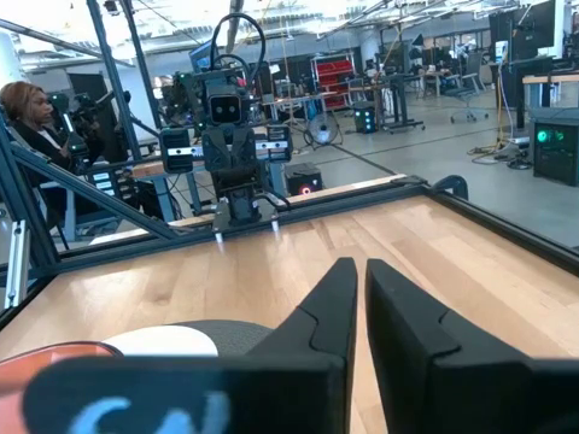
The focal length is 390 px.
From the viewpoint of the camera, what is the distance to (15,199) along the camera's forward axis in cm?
70.9

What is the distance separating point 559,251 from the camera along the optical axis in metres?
0.457

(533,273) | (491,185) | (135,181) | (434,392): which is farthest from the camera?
(491,185)

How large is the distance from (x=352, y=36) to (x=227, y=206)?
4.396m

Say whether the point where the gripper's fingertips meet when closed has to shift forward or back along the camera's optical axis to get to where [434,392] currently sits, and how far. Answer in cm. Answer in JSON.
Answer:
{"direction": "back", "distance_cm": 4.9}

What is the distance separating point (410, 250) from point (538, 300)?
0.194 m

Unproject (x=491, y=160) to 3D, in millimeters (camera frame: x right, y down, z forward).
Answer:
(1818, -504, 3352)

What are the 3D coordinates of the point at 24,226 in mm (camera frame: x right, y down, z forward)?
(-454, 16, 716)

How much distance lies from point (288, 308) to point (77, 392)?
0.476m

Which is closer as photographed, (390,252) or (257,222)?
(390,252)

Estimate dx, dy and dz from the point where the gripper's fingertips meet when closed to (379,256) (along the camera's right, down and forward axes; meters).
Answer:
(0.114, 0.041, 0.467)

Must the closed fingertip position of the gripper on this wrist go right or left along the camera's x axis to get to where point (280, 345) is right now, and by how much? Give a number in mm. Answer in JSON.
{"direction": "left", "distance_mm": 22}

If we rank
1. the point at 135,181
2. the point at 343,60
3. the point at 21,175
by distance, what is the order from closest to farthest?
the point at 21,175 → the point at 135,181 → the point at 343,60

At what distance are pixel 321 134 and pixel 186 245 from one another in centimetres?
405.3

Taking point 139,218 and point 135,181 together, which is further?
point 135,181

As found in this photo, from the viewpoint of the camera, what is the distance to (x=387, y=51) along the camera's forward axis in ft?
15.171

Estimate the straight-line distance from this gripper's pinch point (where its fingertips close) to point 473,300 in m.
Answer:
0.384

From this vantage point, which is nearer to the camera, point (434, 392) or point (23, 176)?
point (434, 392)

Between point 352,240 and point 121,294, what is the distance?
1.219 ft

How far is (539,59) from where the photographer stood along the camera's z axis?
9.944ft

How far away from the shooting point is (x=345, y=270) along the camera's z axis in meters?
0.093

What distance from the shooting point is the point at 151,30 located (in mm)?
4055

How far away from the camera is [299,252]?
2.108ft

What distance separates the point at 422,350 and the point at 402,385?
0.016m

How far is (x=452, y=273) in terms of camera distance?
1.616ft

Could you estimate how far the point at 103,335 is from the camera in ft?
1.728

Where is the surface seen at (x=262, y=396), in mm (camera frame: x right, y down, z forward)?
(-2, 16, 35)
